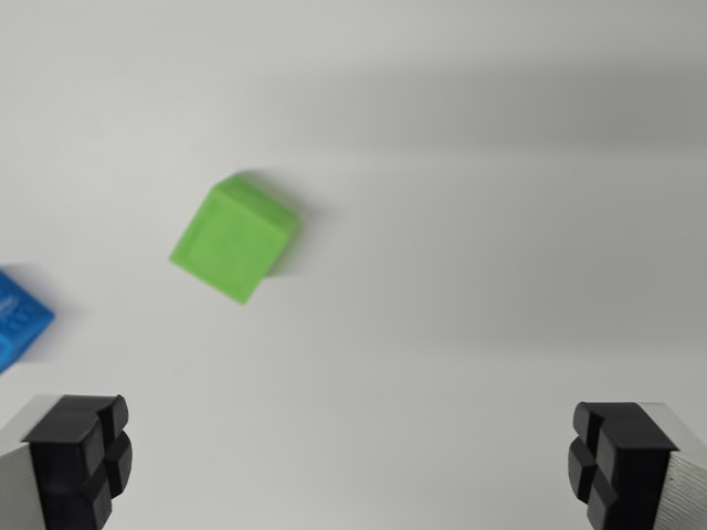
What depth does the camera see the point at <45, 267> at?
Around 39.6cm.

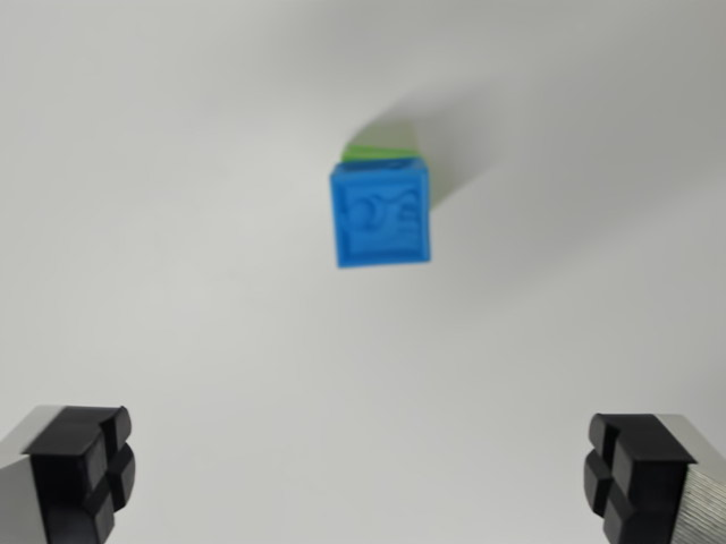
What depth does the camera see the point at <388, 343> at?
Around 45.1cm.

